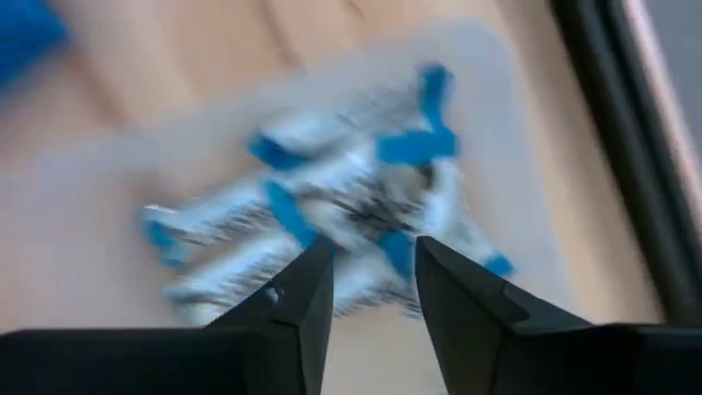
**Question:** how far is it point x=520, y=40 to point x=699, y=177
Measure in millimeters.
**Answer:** 118 mm

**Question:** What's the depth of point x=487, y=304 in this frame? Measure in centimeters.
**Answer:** 7 cm

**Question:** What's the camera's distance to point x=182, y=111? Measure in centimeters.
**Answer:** 19 cm

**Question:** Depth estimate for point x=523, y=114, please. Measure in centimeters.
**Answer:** 19 cm

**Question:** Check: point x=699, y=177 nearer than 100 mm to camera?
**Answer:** no

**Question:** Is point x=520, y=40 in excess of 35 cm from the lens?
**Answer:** no

